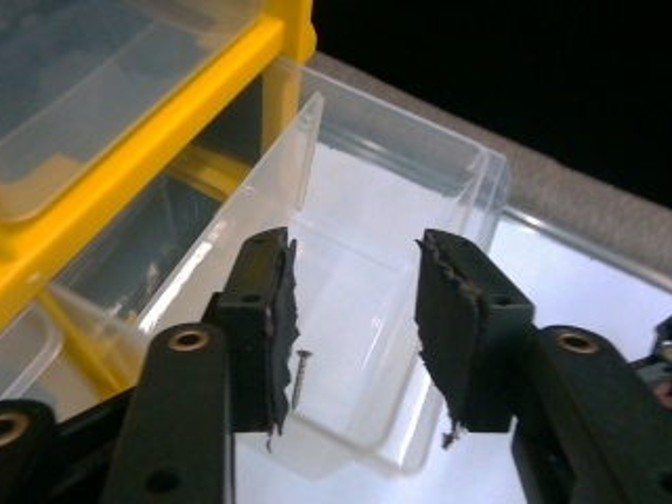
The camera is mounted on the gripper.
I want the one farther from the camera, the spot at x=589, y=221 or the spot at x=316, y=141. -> The spot at x=589, y=221.
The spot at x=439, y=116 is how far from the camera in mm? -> 1302 millimeters.
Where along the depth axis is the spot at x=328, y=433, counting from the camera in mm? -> 106 millimeters.
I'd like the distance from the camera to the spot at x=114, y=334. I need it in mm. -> 116 millimeters.
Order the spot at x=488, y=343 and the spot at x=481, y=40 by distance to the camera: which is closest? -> The spot at x=488, y=343.
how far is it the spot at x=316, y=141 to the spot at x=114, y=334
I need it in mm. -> 114 millimeters.
